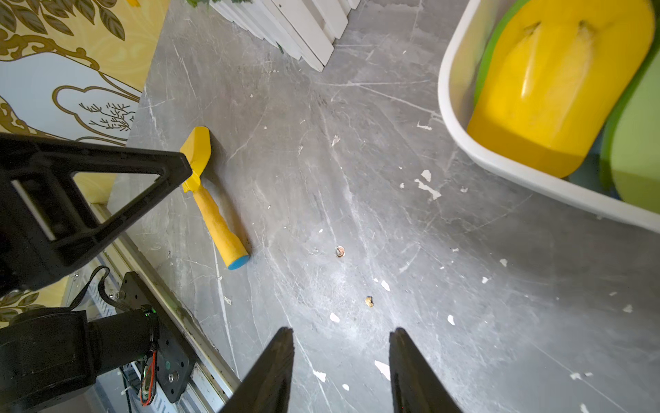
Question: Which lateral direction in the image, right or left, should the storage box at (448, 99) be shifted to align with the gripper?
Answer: left

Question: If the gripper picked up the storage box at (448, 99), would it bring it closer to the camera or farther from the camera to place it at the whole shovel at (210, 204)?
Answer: farther

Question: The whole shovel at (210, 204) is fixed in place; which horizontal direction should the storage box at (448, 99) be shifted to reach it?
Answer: left

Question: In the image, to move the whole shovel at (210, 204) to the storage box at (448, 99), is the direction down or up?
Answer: up

